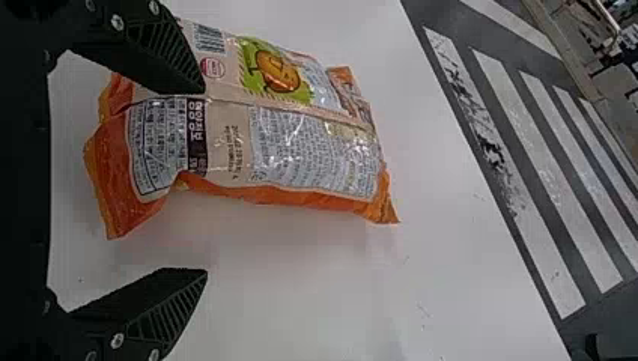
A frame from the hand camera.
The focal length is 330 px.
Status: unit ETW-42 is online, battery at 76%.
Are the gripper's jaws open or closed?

Open

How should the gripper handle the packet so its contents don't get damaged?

Grip it gently and avoid squeezing hard, since the contents could get crushed.

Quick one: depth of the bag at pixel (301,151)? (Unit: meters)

0.21 meters

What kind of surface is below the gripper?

It is a smooth, plain white surface with a few small marks.

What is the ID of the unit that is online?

The unit that is online is ETW-42.

